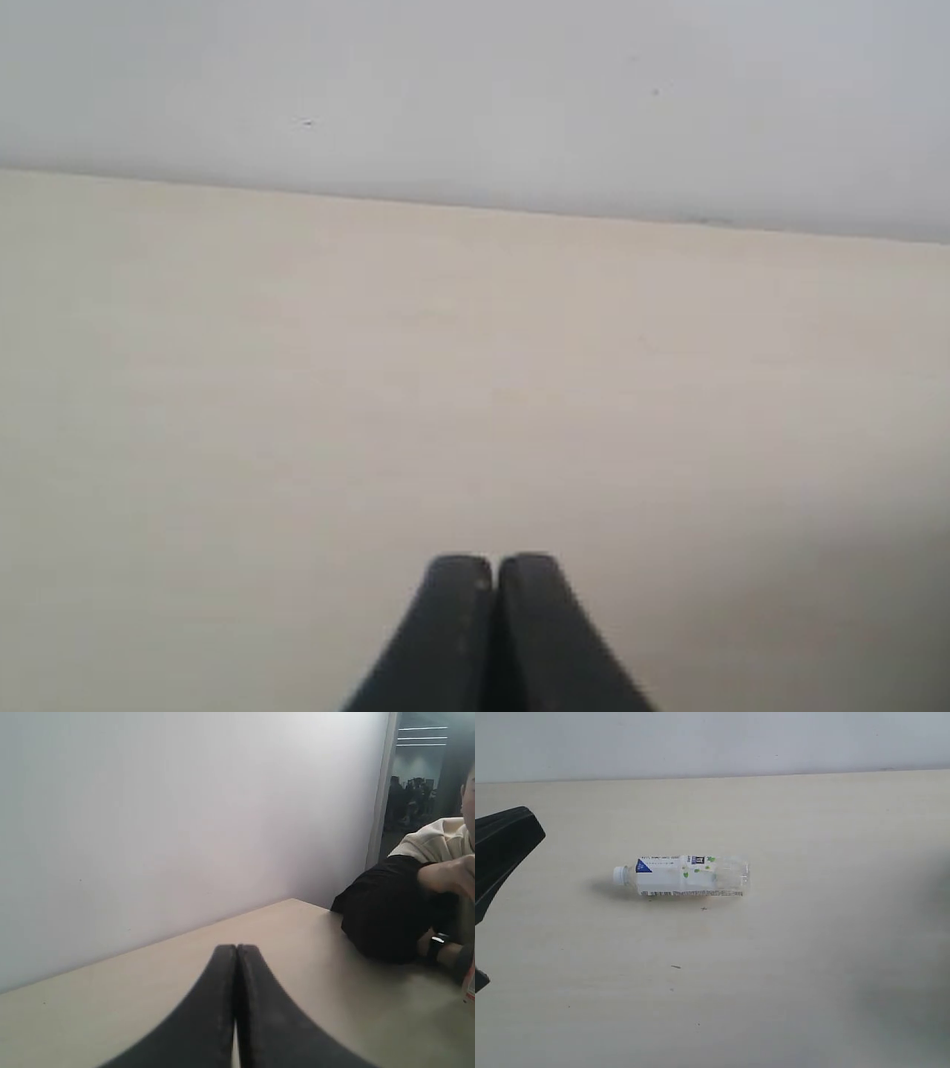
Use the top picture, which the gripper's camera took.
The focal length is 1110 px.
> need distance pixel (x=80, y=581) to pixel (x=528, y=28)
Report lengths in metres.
0.398 metres
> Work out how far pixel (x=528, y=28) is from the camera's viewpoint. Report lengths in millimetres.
640 millimetres
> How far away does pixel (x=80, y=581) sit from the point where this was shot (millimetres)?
400 millimetres
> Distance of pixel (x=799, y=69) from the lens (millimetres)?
646 millimetres
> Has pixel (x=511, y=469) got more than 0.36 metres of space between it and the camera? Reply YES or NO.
YES
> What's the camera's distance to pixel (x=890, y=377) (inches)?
21.6 inches
